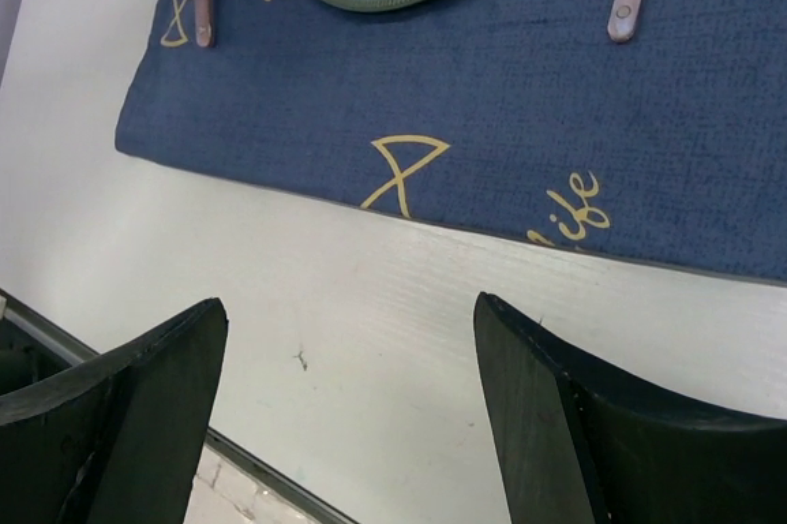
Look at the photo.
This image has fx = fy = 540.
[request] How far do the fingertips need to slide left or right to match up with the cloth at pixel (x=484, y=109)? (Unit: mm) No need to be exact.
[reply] The arm's lateral step to align the jaws with the cloth at pixel (x=484, y=109) is 68 mm to the right.
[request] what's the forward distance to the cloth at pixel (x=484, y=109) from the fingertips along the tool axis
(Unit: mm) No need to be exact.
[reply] In the pointing direction, the distance still to close between the jaws and the cloth at pixel (x=484, y=109) is 154 mm.
